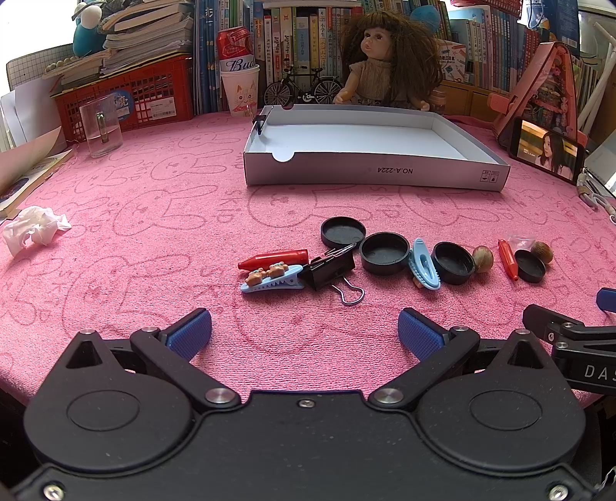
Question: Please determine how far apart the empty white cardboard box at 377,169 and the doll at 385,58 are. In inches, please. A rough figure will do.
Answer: 12 inches or so.

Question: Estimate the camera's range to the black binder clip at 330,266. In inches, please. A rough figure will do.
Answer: That's 7 inches.

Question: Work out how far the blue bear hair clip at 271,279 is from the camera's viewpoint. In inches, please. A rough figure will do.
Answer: Close to 7 inches.

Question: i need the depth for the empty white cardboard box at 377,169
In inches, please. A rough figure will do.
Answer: It's 11 inches away.

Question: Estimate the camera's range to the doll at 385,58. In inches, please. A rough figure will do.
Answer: Approximately 17 inches.

